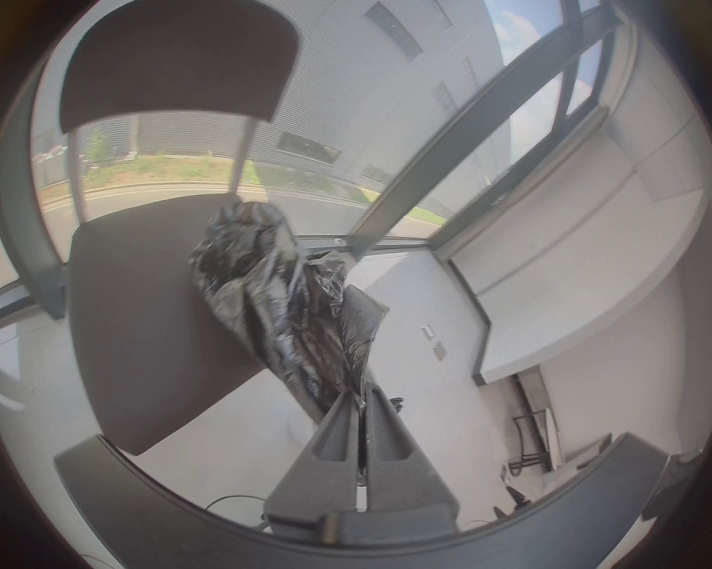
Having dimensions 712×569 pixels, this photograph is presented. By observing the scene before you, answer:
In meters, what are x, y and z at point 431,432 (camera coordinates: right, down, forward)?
(0.430, 0.842, 0.879)

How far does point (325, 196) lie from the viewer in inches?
33.42

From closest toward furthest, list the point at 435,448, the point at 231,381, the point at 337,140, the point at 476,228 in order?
the point at 231,381
the point at 337,140
the point at 435,448
the point at 476,228

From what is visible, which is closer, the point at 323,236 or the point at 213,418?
the point at 213,418

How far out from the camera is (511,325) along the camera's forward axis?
5.899 ft

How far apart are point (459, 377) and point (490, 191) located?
6.441 feet

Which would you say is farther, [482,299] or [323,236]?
[482,299]

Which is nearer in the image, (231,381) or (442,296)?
(231,381)

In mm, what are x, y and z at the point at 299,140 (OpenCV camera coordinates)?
(-187, -481, 527)

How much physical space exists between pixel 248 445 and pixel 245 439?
2.2cm

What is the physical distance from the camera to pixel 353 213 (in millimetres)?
1088

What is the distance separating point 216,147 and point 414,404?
4.503 ft

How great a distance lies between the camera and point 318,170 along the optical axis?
688 mm

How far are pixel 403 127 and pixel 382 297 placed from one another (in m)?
0.96

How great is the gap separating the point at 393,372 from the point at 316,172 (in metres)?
1.03

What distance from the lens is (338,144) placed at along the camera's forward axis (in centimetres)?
61.6

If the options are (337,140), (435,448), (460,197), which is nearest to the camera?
(337,140)

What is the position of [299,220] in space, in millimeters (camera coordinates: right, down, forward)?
(-285, -321, 909)

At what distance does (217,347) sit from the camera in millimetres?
215

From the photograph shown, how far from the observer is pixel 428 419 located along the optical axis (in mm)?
921

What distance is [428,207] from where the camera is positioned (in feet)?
5.03

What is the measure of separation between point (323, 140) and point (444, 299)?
1.78 m

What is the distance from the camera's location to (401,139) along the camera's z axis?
721 mm
